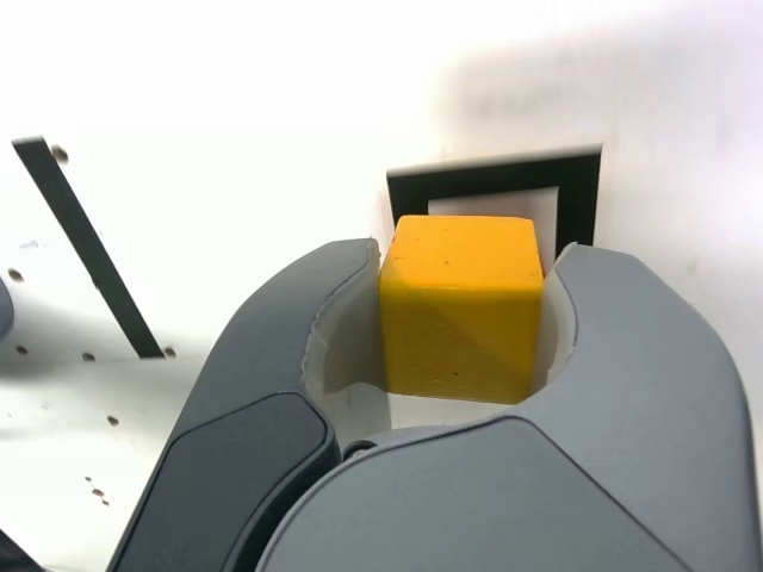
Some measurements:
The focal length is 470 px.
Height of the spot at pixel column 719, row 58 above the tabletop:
0mm.
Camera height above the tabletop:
216mm.
